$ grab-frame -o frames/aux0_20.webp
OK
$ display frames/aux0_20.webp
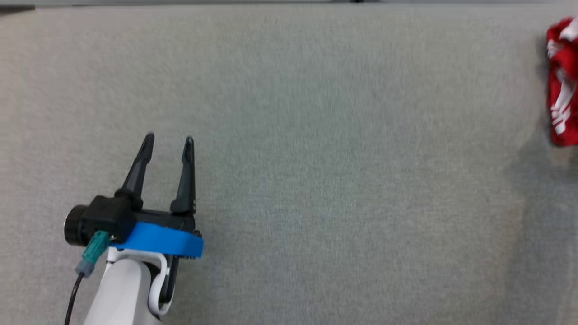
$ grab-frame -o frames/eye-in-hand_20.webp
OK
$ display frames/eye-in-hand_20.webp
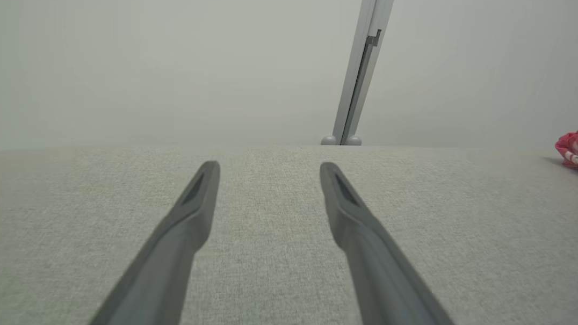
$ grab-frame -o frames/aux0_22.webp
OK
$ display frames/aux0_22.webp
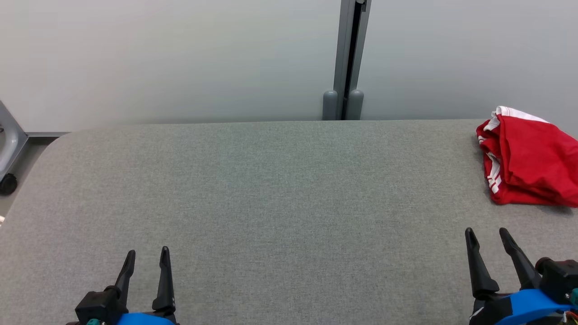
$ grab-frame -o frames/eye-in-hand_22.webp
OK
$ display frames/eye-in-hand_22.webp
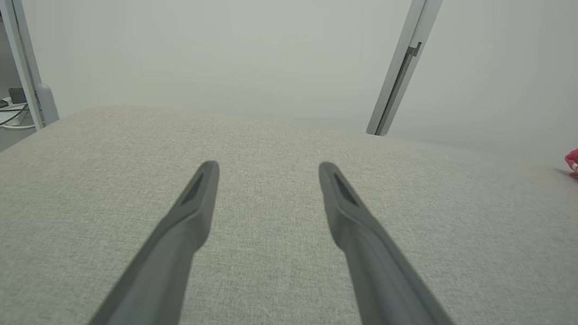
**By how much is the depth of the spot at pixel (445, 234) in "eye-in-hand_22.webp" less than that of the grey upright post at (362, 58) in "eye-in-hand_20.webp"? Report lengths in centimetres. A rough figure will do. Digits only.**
35

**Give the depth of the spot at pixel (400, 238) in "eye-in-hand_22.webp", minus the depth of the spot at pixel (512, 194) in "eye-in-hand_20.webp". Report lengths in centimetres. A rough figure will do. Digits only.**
-5

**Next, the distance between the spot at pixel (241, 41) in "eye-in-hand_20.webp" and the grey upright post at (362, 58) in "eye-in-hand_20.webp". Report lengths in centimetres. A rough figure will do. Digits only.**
28

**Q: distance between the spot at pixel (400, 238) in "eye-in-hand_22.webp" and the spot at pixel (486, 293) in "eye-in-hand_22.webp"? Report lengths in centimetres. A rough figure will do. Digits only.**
8

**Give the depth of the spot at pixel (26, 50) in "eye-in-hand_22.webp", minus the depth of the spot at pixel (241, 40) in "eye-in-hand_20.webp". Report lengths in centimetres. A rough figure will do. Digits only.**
15

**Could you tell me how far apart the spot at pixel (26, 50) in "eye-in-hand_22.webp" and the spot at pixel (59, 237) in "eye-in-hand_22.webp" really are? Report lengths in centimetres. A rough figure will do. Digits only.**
84

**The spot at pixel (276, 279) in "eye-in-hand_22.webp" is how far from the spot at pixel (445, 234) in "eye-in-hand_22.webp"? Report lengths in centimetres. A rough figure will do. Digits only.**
18

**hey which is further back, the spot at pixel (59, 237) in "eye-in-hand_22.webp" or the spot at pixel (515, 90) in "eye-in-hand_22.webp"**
spot at pixel (515, 90) in "eye-in-hand_22.webp"

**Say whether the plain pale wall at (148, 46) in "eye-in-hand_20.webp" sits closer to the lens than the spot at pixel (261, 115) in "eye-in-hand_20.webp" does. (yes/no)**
yes

